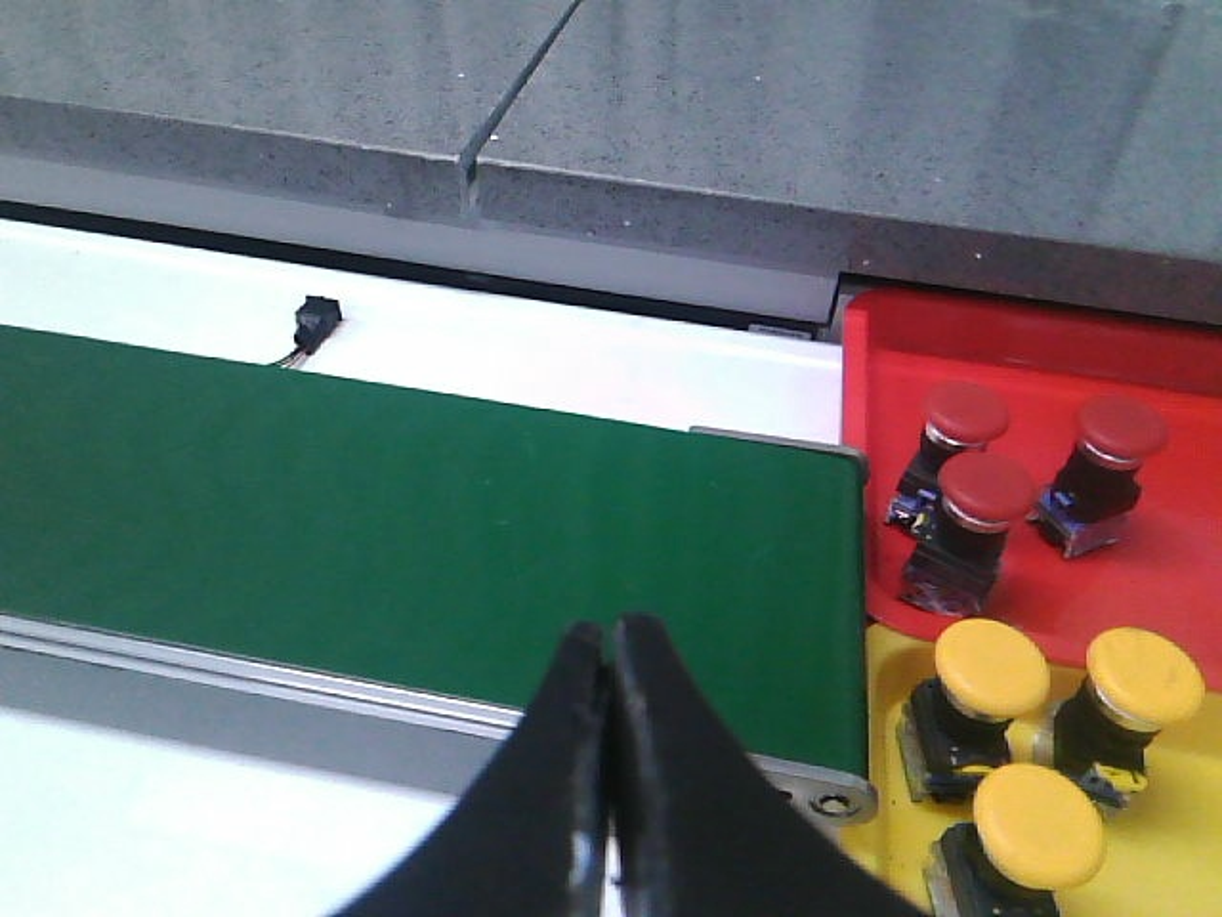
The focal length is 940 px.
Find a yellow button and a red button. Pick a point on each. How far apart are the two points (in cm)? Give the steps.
Yellow button: at (1037, 822), depth: about 28.5 cm
Red button: at (965, 411), depth: about 42.0 cm
Offset across the image: about 13.0 cm
Depth offset = 42.0 - 28.5 = 13.5 cm
Total distance = sqrt(offset across the image^2 + depth offset^2) = sqrt(13.0^2 + 13.5^2) = 18.7 cm
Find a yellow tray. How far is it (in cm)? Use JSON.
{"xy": [1159, 870], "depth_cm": 34.9}
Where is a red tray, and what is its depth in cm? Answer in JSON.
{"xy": [909, 339], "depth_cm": 56.8}
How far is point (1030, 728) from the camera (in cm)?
38.9
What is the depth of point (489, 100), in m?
0.598
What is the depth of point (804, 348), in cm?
57.9
